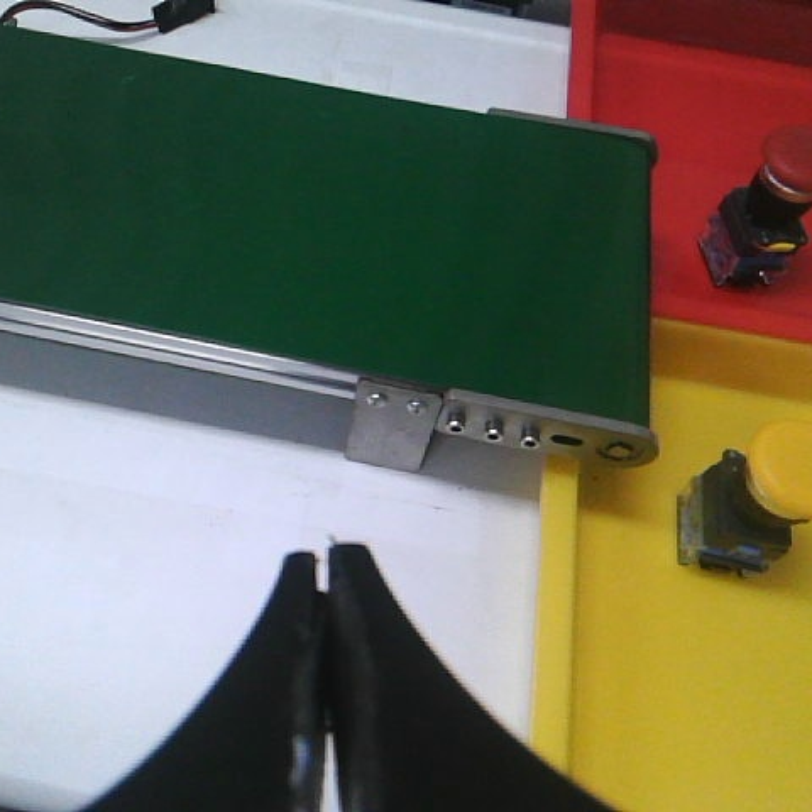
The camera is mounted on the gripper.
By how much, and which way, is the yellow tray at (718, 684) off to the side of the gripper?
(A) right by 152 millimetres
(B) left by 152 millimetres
A
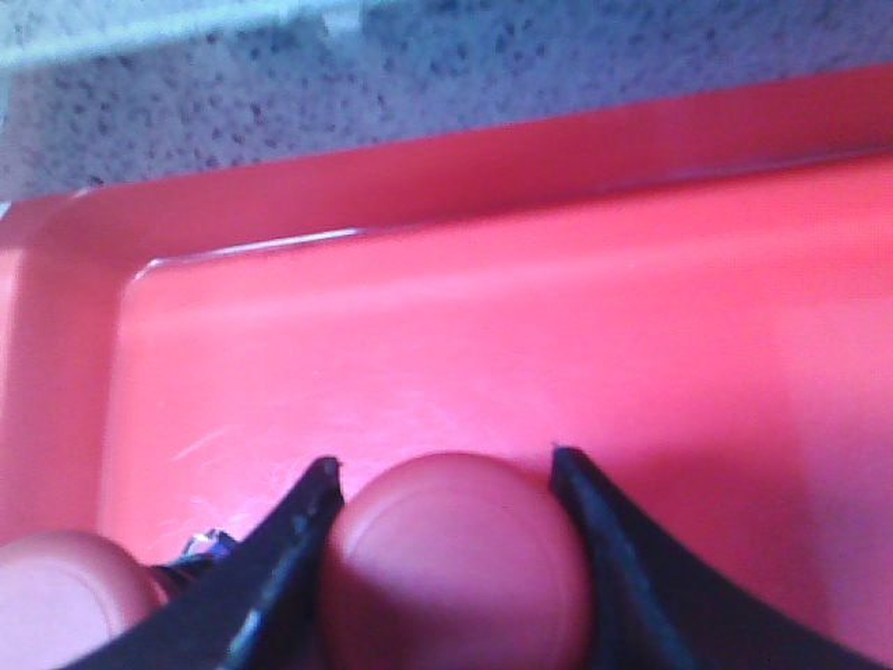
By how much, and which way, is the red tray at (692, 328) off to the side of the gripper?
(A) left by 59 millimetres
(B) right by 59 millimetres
B
